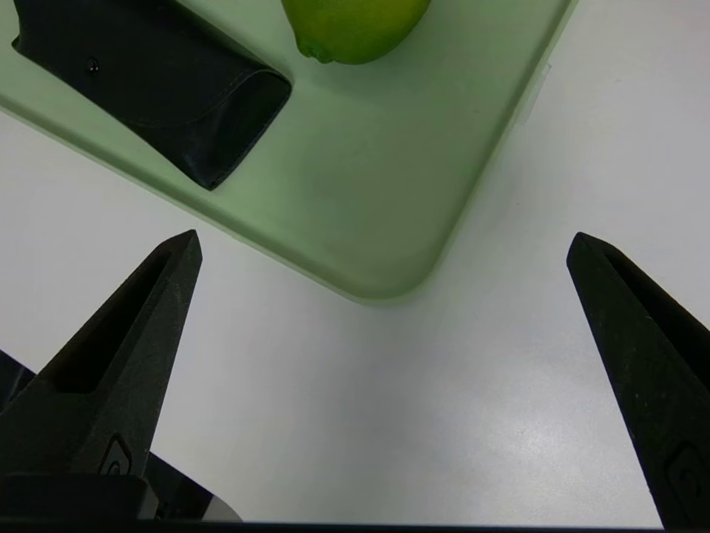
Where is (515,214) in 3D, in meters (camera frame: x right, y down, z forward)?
(0.077, -0.025, 0.233)

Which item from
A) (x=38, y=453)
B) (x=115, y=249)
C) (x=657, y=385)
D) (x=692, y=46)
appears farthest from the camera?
(x=115, y=249)

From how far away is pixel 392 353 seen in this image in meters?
0.246

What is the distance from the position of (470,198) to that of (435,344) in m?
0.074

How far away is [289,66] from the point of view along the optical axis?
0.832 ft

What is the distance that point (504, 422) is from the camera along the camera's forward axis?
0.772 feet

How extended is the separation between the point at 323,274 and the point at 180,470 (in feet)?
0.474

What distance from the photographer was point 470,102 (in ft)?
0.772

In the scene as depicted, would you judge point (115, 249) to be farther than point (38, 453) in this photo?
Yes

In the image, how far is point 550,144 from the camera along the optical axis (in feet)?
0.751

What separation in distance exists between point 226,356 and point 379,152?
0.139 m

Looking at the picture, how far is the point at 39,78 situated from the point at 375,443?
0.294 meters

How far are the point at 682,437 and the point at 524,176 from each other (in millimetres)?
175

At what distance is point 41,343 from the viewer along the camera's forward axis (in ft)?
0.963

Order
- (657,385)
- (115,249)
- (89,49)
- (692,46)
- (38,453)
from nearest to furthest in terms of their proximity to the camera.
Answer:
(38,453) → (657,385) → (692,46) → (89,49) → (115,249)

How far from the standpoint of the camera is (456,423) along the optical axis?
0.787 ft

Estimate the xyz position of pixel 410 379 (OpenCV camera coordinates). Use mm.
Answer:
(28, 57, 245)

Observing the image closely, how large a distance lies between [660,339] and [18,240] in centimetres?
34.2

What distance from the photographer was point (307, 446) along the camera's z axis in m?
0.257

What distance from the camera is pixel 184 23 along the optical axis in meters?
0.230

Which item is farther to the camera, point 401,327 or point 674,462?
point 401,327

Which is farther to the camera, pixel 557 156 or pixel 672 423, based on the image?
pixel 557 156

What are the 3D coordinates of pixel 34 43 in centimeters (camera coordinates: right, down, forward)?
(-17.5, -12.2, 25.5)
